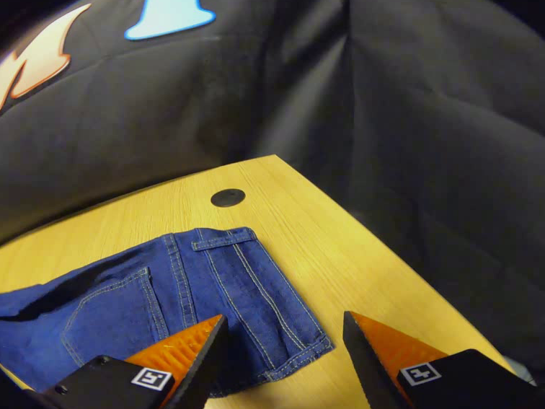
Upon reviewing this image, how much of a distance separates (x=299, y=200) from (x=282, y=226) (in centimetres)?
7.0

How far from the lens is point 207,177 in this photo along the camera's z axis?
43.3 cm

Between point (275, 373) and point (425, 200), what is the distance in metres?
0.61

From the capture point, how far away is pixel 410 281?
0.19 meters

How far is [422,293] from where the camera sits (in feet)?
0.57

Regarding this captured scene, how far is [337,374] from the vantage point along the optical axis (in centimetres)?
11.6

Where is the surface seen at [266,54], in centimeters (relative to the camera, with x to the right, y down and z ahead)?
(-2.0, -37.3, 40.1)

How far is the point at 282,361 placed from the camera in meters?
0.12

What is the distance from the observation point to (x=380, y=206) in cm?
69.0

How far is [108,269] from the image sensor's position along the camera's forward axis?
197mm

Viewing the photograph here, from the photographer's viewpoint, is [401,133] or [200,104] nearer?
[200,104]

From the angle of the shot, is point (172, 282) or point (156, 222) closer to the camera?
point (172, 282)

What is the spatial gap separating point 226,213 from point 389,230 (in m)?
0.59

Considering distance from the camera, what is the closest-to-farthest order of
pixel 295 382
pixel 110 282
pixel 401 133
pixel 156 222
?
pixel 295 382
pixel 110 282
pixel 156 222
pixel 401 133

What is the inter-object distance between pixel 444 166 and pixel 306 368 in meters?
0.56

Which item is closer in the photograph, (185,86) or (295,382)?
(295,382)

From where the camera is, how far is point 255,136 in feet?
1.68

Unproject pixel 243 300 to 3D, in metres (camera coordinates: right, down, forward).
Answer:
(-0.026, 0.091, 0.177)

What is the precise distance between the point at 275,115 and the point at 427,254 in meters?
0.64

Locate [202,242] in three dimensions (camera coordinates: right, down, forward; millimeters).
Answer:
(-70, 42, 220)

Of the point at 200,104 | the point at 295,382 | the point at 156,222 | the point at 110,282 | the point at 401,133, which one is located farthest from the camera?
the point at 401,133

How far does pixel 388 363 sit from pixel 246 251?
0.576ft

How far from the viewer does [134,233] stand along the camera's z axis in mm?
281
